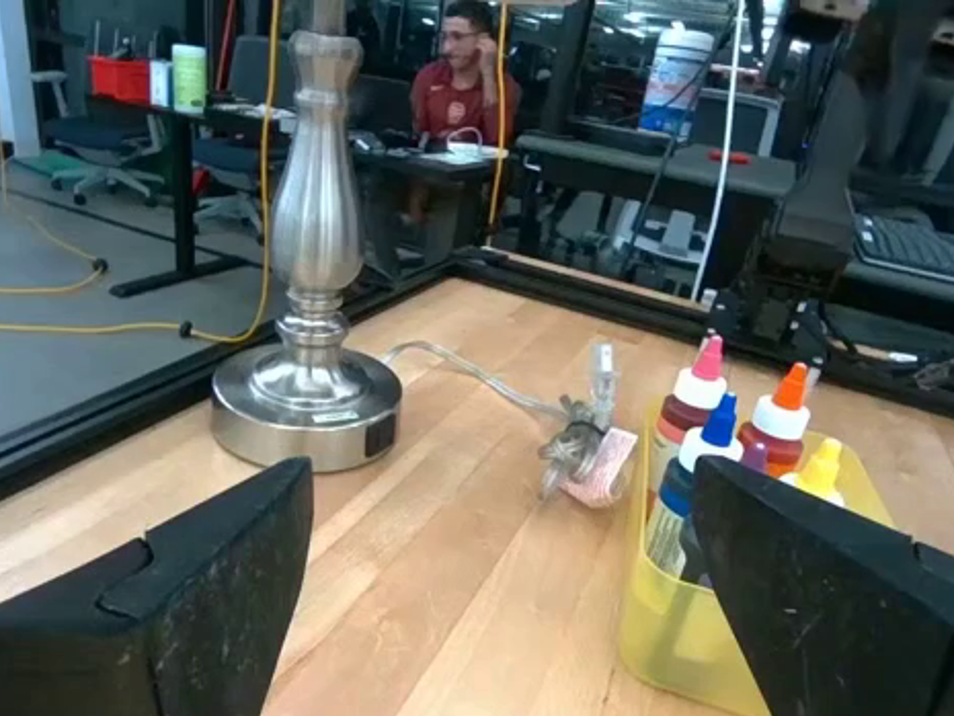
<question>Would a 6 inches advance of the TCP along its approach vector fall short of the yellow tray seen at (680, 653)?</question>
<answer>No.</answer>
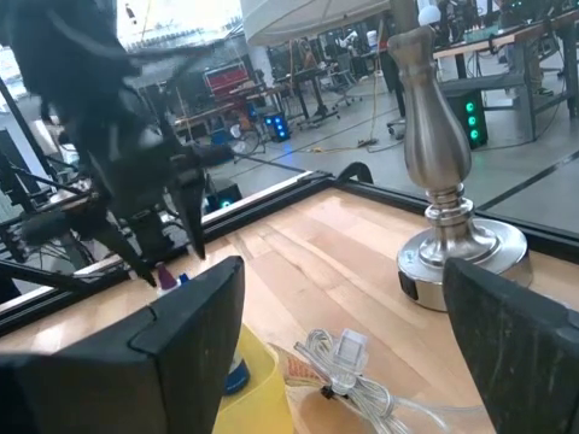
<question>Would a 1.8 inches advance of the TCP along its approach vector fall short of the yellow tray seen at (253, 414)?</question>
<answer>Yes.</answer>
